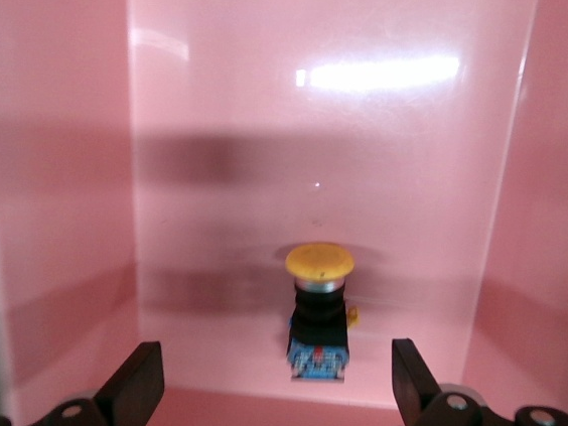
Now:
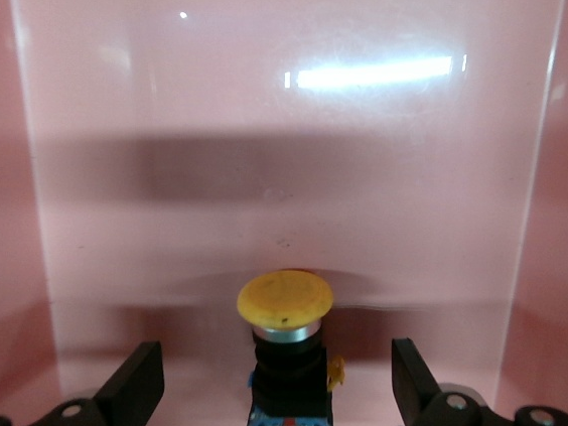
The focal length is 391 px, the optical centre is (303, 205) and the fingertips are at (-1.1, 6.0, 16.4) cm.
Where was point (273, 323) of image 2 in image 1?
[314, 276]
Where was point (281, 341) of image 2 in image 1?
[315, 292]
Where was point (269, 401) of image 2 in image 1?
[304, 335]
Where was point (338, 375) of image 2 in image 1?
[354, 320]
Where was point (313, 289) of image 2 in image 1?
[340, 256]
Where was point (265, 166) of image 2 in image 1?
[305, 161]
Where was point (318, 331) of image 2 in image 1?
[342, 287]
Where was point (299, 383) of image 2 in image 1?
[326, 323]
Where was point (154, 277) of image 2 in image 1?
[218, 245]
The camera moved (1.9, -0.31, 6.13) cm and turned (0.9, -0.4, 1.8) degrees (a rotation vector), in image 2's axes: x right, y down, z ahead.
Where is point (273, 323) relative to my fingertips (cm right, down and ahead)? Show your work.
In image 1: (314, 276)
Lens distortion: small
Without the rotation = (314, 276) rotated by (-0.9, 0.4, -1.8) degrees = (319, 282)
Parallax in x = 319 - 273 = 46 px
Pixels from centre = 319 - 303 = 16 px
Depth = (focal length × move right - pixels from centre × move ahead) / parallax = (391 × 1.9 - 16 × 6.13) / 46 = (742.9 - 98.08) / 46 = 644.82 / 46 = 14.0 cm
Right of the camera = (x - centre x) × depth / focal length = (273 - 303) × 14.0 / 391 = -1.1 cm
Down from the camera = (y - centre y) × depth / focal length = (323 - 205) × 14.0 / 391 = 4.2 cm
Offset = (right, down, depth) - fingertips = (-1.1, 4.2, 14.0) - (-1.1, 6.0, 16.4) = (0.0, -1.8, -2.4) cm
Between the fingers? no
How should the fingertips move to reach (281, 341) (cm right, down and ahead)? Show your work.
In image 1: (315, 292)
Lens distortion: small
Without the rotation = (315, 292) rotated by (-0.9, 0.4, -1.8) degrees = (321, 298)
Parallax in y = 298 - 341 = -43 px
Pixels from centre = 298 - 205 = 93 px
Depth = (focal length × move down - pixels from centre × move ahead) / parallax = (391 × (-0.31) - 93 × 6.13) / (-43) = (-121.21 - 570.09) / (-43) = -691.3 / (-43) = 16.1 cm
Right of the camera = (x - centre x) × depth / focal length = (281 - 303) × 16.1 / 391 = -0.9 cm
Down from the camera = (y - centre y) × depth / focal length = (341 - 205) × 16.1 / 391 = 5.6 cm
Offset = (right, down, depth) - fingertips = (-0.9, 5.6, 16.1) - (-1.1, 6.0, 16.4) = (0.2, -0.4, -0.3) cm
Between the fingers? yes
